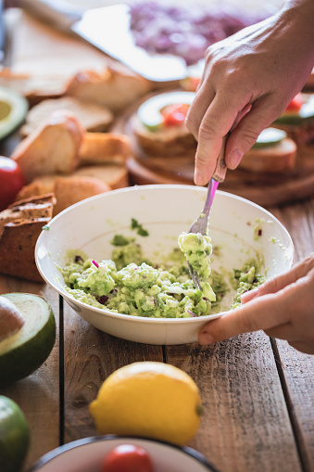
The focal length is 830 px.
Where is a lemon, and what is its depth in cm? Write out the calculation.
Location: (148, 403)
Edges: (92, 401), (200, 406)
Apparent size = sqrt((200 - 92)^2 + (406 - 401)^2) = 108 px
Real size ≈ 6.9 cm
Depth = focal length * real size / apparent size = 830 * 6.9 / 108 = 53.0 cm
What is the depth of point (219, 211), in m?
0.710
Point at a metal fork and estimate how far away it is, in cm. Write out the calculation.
Location: (207, 205)
Edges: (194, 285), (226, 136)
Apparent size = sqrt((226 - 194)^2 + (285 - 136)^2) = 152 px
Real size ≈ 12.3 cm
Depth = focal length * real size / apparent size = 830 * 12.3 / 152 = 67.2 cm
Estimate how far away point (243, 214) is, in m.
0.700
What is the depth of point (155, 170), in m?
0.887
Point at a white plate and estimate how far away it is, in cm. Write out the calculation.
Location: (161, 239)
Edges: (37, 258), (289, 236)
Apparent size = sqrt((289 - 37)^2 + (258 - 236)^2) = 253 px
Real size ≈ 21.4 cm
Depth = focal length * real size / apparent size = 830 * 21.4 / 253 = 70.2 cm
